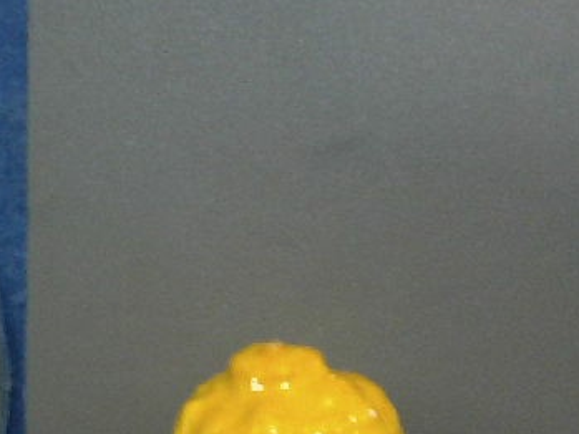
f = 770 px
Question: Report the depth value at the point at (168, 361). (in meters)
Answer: Approx. 0.160m

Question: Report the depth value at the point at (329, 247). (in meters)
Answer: Approx. 0.163m

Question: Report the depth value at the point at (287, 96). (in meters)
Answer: Approx. 0.162m

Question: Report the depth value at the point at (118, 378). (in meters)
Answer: Approx. 0.159m

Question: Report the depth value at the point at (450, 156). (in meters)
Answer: Approx. 0.166m

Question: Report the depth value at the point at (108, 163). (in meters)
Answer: Approx. 0.158m

